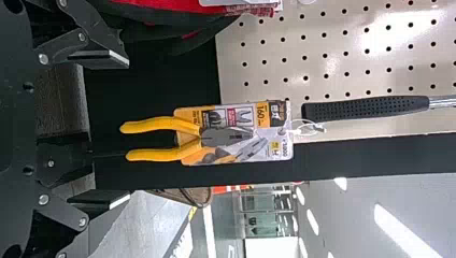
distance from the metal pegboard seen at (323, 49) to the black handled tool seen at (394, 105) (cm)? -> 12.5 cm
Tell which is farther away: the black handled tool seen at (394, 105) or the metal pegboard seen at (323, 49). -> the metal pegboard
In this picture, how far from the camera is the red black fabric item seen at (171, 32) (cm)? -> 25.8 cm
